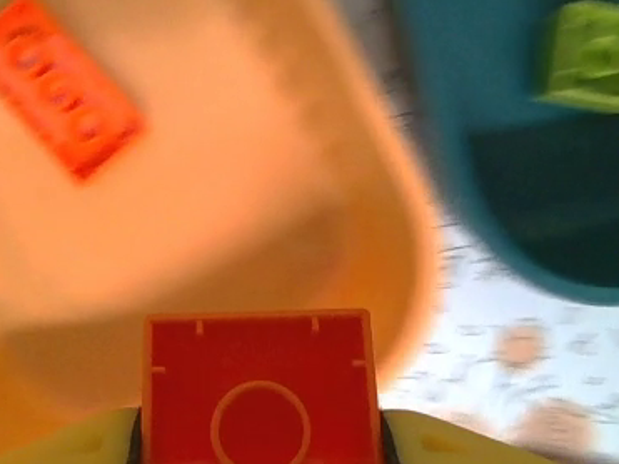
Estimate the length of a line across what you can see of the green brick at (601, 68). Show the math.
Physical span ≈ 3.6 cm
Edge pixels: (594, 110), (613, 3)
Span in the image = √((613 − 594)² + (110 − 3)²) = 109 px
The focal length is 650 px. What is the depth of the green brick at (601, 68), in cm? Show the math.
Depth = focal length × physical span ÷ span in the image = 650 × 3.6 ÷ 109 = 21.5 cm
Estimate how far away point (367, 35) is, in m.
0.240
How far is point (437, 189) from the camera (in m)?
0.241
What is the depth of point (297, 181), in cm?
23.8
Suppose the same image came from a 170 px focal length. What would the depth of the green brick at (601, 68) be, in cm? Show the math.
Depth = focal length × physical span ÷ span in the image = 170 × 3.6 ÷ 109 = 5.6 cm
